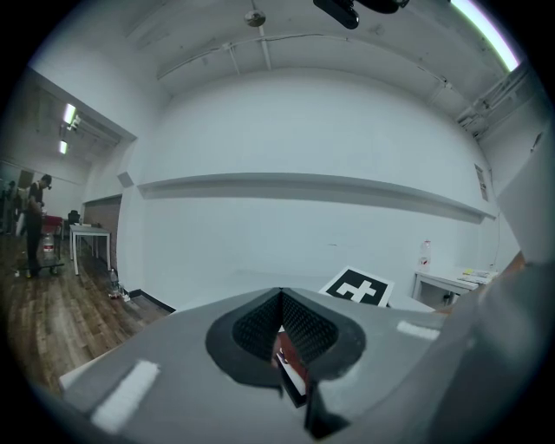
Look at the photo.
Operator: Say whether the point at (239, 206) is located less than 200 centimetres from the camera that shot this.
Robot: Yep
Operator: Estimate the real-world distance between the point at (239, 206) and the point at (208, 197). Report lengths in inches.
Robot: About 13.0 inches
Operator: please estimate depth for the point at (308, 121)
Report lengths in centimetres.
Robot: About 87.8 centimetres
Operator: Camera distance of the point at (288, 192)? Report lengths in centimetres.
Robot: About 98.7 centimetres
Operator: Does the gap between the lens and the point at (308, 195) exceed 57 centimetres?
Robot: Yep
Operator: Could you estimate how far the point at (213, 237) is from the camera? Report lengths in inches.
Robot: About 40.6 inches
